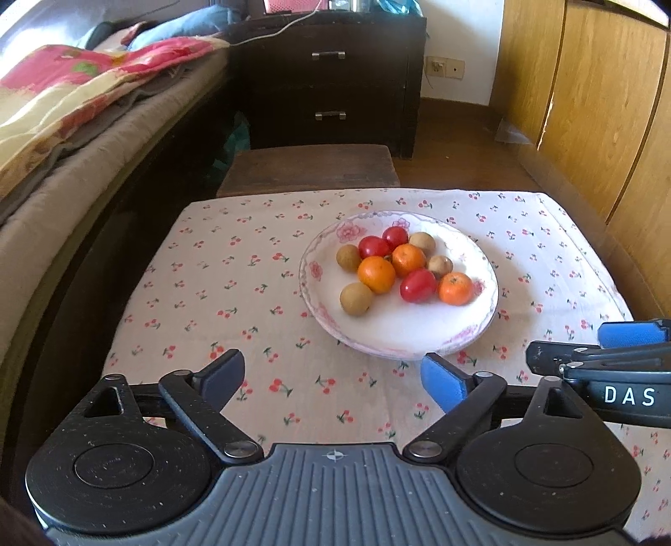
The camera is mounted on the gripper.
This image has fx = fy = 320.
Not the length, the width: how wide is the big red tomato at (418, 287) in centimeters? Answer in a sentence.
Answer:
I'd say 3.6 cm.
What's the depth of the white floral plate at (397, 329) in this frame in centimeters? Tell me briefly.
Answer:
27.4 cm, roughly.
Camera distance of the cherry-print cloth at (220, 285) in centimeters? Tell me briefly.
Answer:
Close to 31.9 cm.
